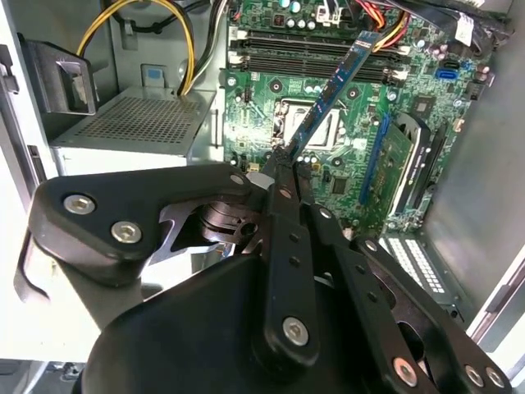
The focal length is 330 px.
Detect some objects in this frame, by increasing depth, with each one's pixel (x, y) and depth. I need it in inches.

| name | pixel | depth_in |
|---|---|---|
| black plastic bracket | [62, 81] | 6.9 |
| silver perforated metal box | [141, 127] | 9.2 |
| yellow cable | [107, 13] | 9.2 |
| blue connector | [445, 74] | 11.6 |
| green expansion card | [392, 160] | 11.8 |
| black RAM slot | [439, 139] | 13.0 |
| green motherboard | [376, 176] | 13.2 |

